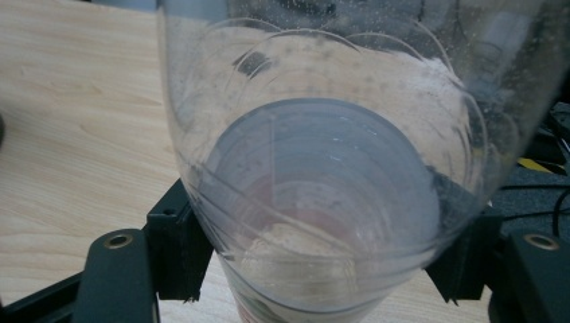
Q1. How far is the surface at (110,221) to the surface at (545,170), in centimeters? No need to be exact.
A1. 128 centimeters

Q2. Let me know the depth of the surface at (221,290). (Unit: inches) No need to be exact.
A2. 7 inches

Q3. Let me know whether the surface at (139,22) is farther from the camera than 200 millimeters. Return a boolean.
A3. true

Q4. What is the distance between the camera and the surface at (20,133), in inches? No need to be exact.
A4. 11 inches

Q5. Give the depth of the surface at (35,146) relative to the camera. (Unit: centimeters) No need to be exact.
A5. 26 centimeters

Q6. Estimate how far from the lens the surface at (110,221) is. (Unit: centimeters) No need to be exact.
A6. 22 centimeters

